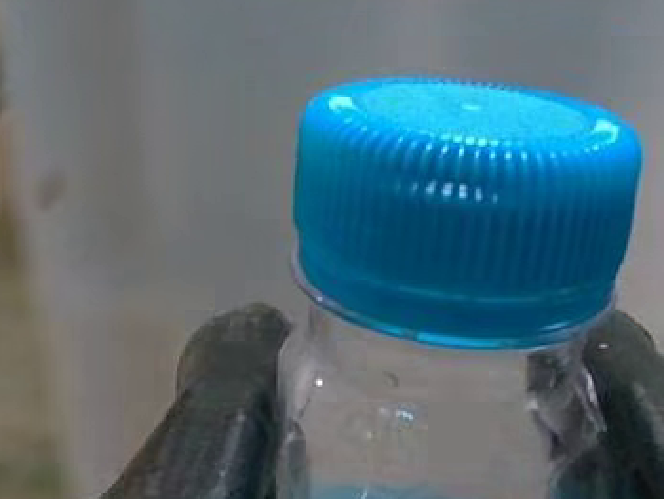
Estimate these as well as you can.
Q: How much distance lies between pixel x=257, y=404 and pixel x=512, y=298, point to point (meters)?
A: 0.026m
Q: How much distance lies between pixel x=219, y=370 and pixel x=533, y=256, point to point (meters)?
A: 0.034m
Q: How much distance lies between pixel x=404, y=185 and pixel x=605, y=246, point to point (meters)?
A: 0.019m
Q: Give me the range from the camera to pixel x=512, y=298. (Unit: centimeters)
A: 6.4cm
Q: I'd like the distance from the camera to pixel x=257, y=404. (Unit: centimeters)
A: 7.3cm
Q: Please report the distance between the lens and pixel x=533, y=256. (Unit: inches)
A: 2.5in
